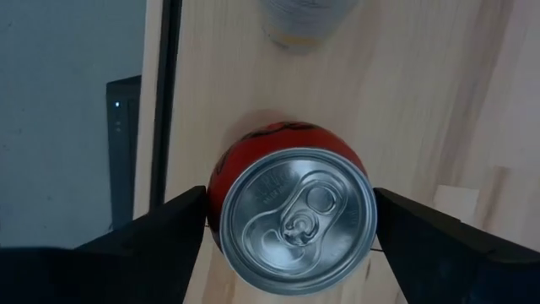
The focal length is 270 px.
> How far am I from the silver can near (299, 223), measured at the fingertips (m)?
0.015 metres
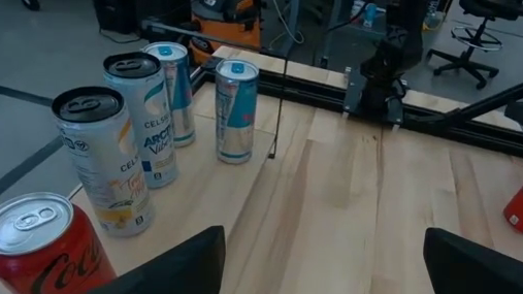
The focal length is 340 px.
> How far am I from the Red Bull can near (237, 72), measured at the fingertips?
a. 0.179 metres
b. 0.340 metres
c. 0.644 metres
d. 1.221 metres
b
